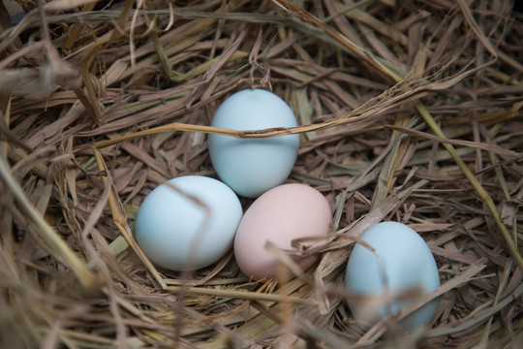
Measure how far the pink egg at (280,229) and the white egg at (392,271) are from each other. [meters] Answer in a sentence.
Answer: Measured point to point, the pink egg at (280,229) and the white egg at (392,271) are 0.056 meters apart.
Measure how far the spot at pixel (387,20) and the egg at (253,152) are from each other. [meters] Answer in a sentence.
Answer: Measured point to point, the spot at pixel (387,20) and the egg at (253,152) are 0.114 meters apart.
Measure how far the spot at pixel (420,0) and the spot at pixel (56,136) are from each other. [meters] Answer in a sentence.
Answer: Measured point to point, the spot at pixel (420,0) and the spot at pixel (56,136) are 0.207 meters apart.
